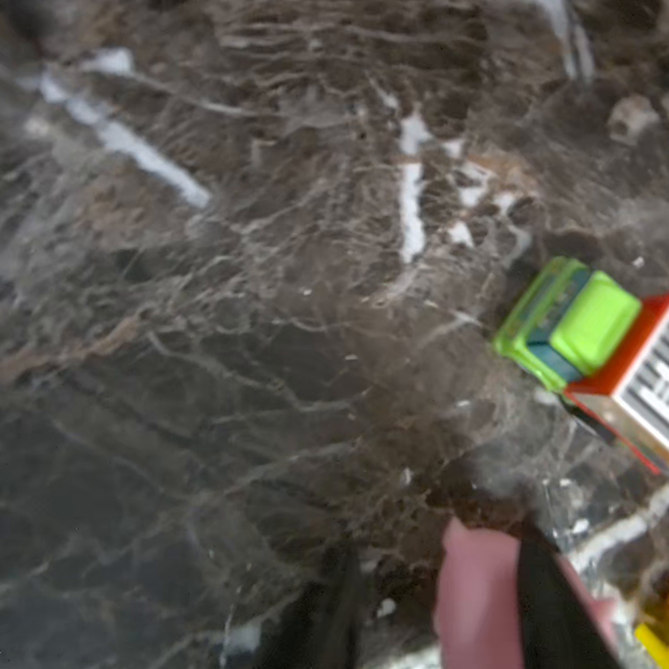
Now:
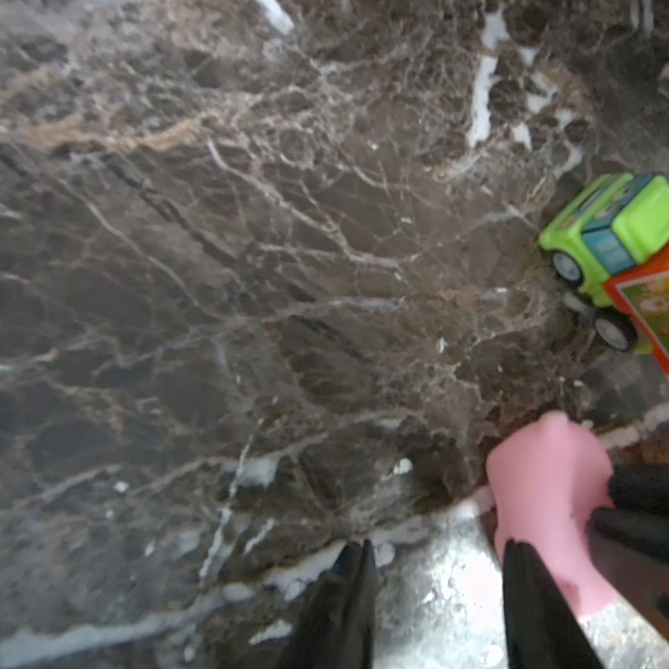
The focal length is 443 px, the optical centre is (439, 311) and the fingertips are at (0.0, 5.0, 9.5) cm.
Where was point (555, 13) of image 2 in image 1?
[477, 92]
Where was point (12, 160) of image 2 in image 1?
out of view
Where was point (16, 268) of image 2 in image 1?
[3, 494]
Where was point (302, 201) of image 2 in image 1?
[245, 366]
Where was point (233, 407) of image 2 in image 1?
[211, 581]
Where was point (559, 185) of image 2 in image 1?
[510, 276]
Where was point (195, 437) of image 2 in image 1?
[180, 617]
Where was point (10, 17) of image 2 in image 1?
out of view
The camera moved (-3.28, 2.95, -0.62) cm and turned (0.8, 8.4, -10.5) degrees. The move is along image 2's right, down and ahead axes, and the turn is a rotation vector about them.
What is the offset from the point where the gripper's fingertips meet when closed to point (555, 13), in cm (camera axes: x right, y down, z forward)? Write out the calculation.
In image 1: (477, 92)
Lens distortion: small
With the camera's turn undone = (477, 92) rotated by (-0.8, -8.4, 10.5) degrees = (450, 106)
Disparity in x = 450 − 555 = -105 px
Pixels from centre = 450 − 439 = 11 px
Depth = (focal length × move right − pixels from centre × move ahead) ÷ disparity = (443 × (-3.28) − 11 × (-0.62)) ÷ (-105) = (-1453.04 − (-6.82)) ÷ (-105) = -1446.22 ÷ (-105) = 13.8 cm
Right of the camera ≈ 3.6 cm
Down from the camera ≈ -8.8 cm
Offset = (right, down, depth) − fingertips = (3.6, -8.8, 13.8) − (0.0, 5.0, 9.5) = (3.6, -13.8, 4.3) cm
Between the fingers? no
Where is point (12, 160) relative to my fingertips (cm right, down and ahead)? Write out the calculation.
In image 1: out of view, so can't triangulate
Estimated depth ≈ 9.3 cm
Right of the camera ≈ -9.1 cm
Down from the camera ≈ -3.0 cm
Offset = (right, down, depth) − fingertips = (-9.1, -3.0, 9.3) − (0.0, 5.0, 9.5) = (-9.1, -8.0, -0.2) cm
Between the fingers? no
